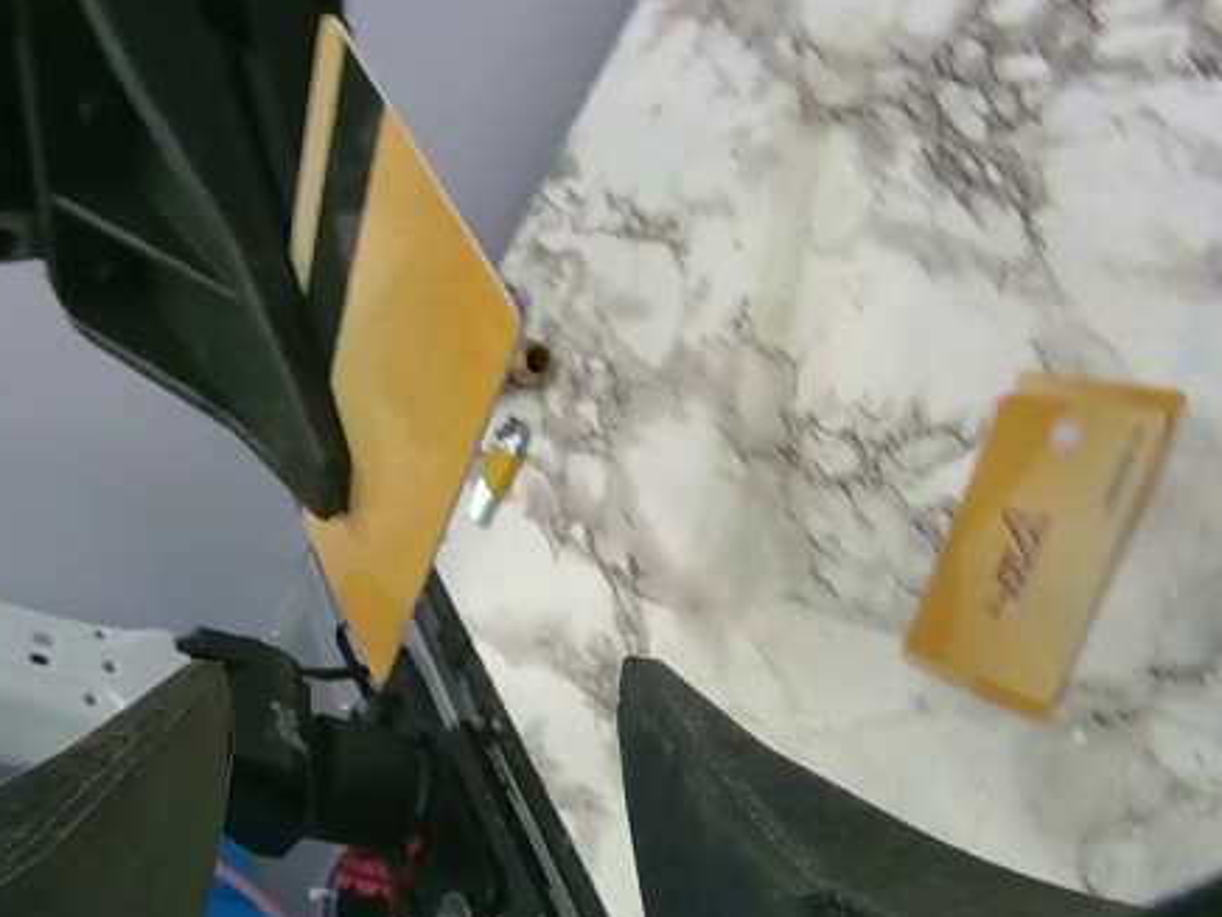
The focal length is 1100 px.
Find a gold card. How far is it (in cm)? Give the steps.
Location: (1072, 452)
Edges: (969, 687), (1103, 381)
Apparent span = √((1103 - 969)² + (687 - 381)²) = 334 px
Actual span ≈ 9.6 cm
Depth = focal length · actual span / apparent span = 1100 · 9.6 / 334 = 31.6 cm
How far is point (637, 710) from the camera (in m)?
0.126
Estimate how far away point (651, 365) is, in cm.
51.7
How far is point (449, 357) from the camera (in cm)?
12.8
